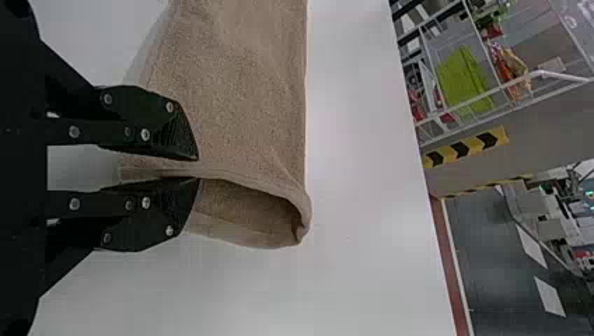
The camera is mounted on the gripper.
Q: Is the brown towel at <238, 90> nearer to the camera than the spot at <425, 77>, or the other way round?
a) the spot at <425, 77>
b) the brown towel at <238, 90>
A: b) the brown towel at <238, 90>
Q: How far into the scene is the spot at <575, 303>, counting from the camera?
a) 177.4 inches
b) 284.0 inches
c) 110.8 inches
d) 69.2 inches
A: b) 284.0 inches
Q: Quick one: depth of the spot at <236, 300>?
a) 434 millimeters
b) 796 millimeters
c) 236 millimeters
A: c) 236 millimeters
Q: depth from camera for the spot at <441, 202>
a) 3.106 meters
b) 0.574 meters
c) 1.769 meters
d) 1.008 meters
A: a) 3.106 meters
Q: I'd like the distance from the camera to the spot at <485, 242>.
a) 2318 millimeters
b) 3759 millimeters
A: b) 3759 millimeters
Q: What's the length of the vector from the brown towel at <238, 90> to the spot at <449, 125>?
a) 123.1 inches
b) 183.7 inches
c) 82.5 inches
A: c) 82.5 inches
